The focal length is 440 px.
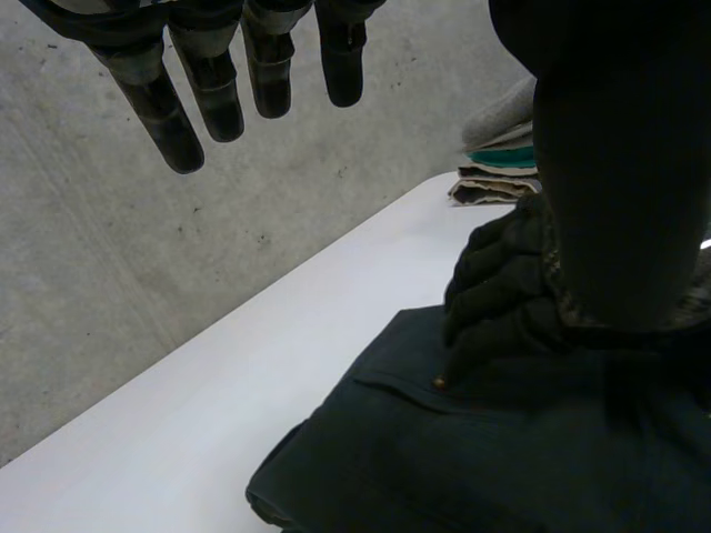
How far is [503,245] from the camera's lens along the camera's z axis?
0.219 metres

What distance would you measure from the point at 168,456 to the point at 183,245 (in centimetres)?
34.2

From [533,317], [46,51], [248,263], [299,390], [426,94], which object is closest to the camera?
[533,317]

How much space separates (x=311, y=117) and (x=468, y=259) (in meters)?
0.629

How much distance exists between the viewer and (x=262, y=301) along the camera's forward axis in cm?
69.1

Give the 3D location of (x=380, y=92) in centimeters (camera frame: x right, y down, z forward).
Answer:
(4.8, -36.0, 88.1)

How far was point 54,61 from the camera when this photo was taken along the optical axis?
0.548 m

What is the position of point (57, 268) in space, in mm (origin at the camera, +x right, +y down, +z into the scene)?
(-388, -3, 561)

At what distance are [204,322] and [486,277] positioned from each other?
556 mm

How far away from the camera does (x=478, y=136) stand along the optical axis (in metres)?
0.623

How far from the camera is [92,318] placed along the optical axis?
58.9 cm

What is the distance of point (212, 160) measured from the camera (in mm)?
679

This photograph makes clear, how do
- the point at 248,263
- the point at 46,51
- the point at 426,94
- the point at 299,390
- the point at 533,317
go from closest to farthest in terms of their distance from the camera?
the point at 533,317
the point at 299,390
the point at 46,51
the point at 248,263
the point at 426,94

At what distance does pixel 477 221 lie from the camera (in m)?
0.620

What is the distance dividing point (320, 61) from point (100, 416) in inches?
26.21

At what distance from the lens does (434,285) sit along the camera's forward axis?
49.5cm

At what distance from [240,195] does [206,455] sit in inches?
17.22

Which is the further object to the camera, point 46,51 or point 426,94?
point 426,94

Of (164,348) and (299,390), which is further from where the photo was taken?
(164,348)

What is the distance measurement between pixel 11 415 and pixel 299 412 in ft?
1.359

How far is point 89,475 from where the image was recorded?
43.3 centimetres

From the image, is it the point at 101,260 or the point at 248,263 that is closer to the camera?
the point at 101,260

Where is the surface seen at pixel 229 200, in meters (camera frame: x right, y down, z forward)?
(-0.204, -0.112, 0.699)
